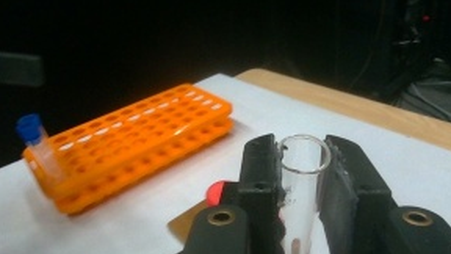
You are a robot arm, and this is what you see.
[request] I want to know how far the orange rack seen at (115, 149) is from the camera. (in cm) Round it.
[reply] In this image, the depth of the orange rack seen at (115, 149) is roughly 40 cm.
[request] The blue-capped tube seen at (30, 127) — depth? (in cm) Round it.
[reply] The estimated depth of the blue-capped tube seen at (30, 127) from the camera is 31 cm.
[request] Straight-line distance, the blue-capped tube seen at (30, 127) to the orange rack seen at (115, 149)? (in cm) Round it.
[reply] The vector from the blue-capped tube seen at (30, 127) to the orange rack seen at (115, 149) has a length of 10 cm.
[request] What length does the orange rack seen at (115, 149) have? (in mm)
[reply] The true length of the orange rack seen at (115, 149), not its pixel size, is 237 mm.
